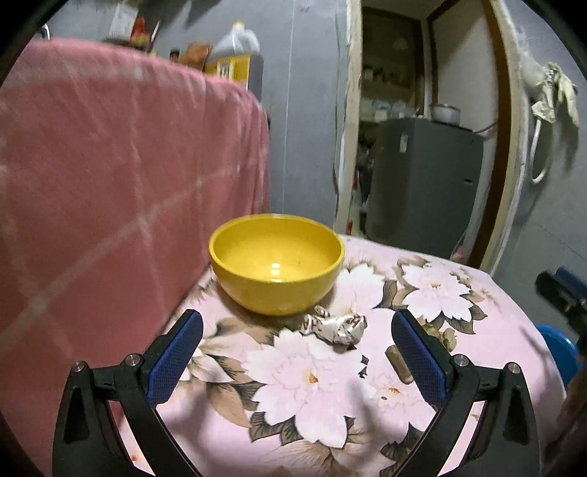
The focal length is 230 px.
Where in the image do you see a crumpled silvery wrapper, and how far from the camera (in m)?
[335,327], 0.181 m

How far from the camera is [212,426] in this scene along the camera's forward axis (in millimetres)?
105

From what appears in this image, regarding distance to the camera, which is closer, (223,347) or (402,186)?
(223,347)

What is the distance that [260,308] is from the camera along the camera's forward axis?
193mm

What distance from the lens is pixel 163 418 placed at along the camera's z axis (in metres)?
0.099

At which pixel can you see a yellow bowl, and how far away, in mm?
(276,264), 286 mm

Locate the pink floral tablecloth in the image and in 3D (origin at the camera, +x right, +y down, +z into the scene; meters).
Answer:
[459, 294], at (0.204, 0.058, 0.221)

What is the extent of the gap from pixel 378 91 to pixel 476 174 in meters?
1.143

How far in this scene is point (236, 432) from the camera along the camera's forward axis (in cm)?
10.5

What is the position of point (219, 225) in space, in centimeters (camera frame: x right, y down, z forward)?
(-10.1, -2.9, 29.3)

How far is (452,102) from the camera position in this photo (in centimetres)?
102.9

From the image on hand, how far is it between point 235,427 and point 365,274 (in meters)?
0.214

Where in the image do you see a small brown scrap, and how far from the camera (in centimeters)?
(399, 367), 16.6 centimeters

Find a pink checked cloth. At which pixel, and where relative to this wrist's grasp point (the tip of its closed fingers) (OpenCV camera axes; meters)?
(110,184), offset (-0.111, -0.073, -0.032)

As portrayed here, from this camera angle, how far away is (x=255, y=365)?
16.0cm

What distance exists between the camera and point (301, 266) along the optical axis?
0.932 ft

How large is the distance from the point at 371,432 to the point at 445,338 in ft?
0.432

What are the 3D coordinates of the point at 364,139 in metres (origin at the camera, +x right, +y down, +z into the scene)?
(0.471, -0.733, 1.353)

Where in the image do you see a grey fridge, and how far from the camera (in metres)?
(422, 184), 0.924 metres

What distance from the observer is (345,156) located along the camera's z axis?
590mm

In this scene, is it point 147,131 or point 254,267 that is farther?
point 254,267

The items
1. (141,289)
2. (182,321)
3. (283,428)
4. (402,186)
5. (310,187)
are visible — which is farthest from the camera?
(402,186)

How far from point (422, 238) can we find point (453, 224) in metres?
0.211
